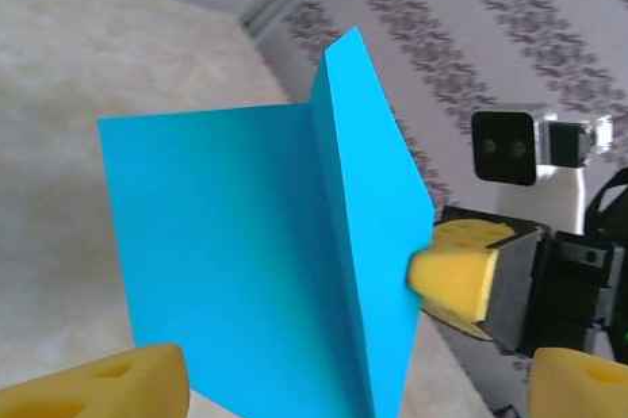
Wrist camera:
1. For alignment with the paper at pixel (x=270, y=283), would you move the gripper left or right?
left
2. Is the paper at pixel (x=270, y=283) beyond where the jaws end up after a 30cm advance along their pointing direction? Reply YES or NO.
NO
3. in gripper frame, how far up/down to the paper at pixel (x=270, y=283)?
6.6cm down
